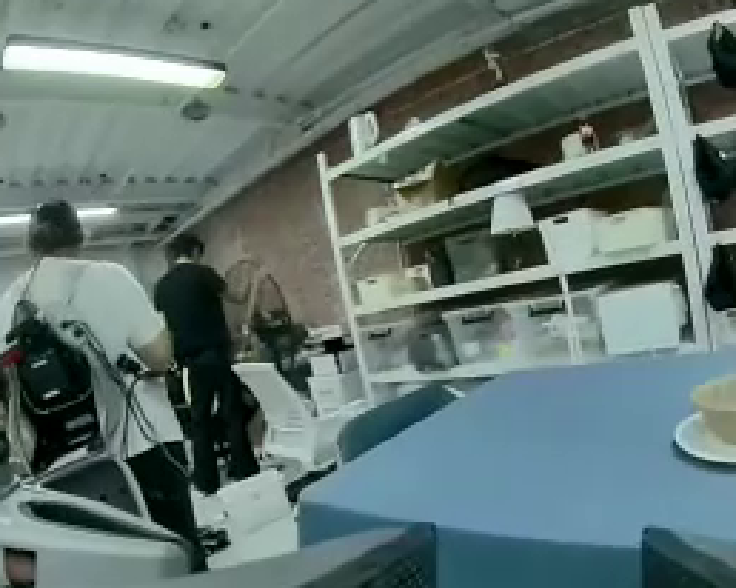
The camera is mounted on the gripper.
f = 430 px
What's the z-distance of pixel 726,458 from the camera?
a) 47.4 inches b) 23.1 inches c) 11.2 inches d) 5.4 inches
c) 11.2 inches
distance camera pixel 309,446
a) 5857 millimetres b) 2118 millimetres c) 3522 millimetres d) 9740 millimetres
b) 2118 millimetres
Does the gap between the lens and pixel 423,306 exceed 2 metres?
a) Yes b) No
a) Yes
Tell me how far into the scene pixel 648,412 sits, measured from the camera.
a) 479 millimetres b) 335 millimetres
a) 479 millimetres
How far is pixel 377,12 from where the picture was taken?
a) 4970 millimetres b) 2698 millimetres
b) 2698 millimetres
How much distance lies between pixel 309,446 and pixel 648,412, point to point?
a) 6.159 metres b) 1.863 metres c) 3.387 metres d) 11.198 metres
b) 1.863 metres
